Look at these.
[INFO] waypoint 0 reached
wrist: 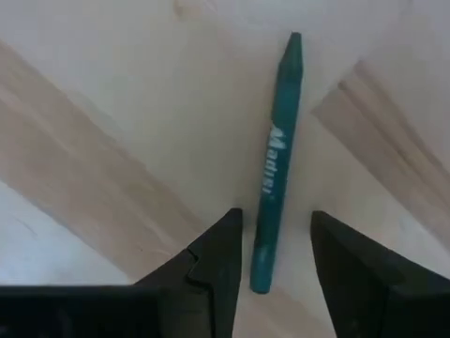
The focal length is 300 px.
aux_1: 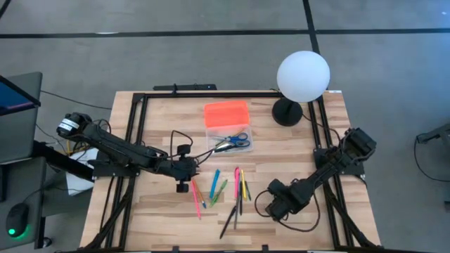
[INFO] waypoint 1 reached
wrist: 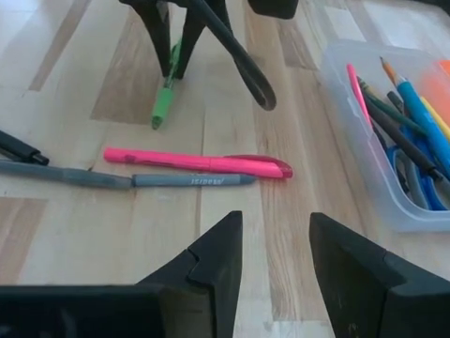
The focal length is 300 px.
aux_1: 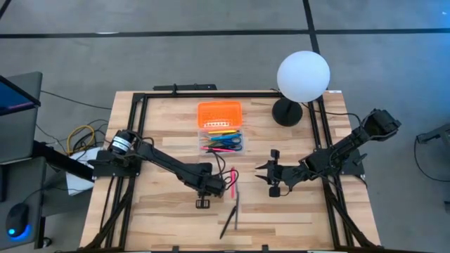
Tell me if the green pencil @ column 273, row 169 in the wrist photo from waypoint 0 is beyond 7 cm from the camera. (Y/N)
Y

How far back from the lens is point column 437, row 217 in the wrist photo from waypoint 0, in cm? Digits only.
10.4

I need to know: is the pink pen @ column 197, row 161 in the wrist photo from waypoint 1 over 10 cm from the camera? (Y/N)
Y

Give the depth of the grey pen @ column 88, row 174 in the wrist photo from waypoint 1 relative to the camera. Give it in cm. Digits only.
20.8

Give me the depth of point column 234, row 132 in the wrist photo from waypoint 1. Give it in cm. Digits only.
26.0

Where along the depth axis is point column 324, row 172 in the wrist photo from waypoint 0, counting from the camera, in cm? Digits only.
10.1

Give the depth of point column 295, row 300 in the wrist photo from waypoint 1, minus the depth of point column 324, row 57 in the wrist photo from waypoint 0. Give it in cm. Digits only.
8.9

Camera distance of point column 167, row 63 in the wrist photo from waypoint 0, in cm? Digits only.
9.5

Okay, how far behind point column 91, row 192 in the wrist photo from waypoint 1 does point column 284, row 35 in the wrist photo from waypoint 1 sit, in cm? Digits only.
17.5

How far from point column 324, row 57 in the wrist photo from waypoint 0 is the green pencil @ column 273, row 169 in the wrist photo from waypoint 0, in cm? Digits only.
3.7

